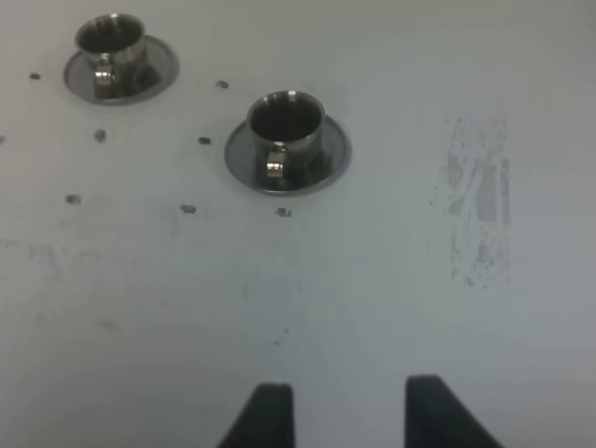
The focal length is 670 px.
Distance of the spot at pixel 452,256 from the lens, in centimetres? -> 45.3
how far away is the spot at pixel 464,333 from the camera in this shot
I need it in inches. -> 16.2
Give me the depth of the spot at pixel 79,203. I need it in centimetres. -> 50.6
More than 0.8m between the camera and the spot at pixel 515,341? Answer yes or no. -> No.
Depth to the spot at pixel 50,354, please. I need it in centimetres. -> 42.0
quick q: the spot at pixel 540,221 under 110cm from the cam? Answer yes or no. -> Yes.
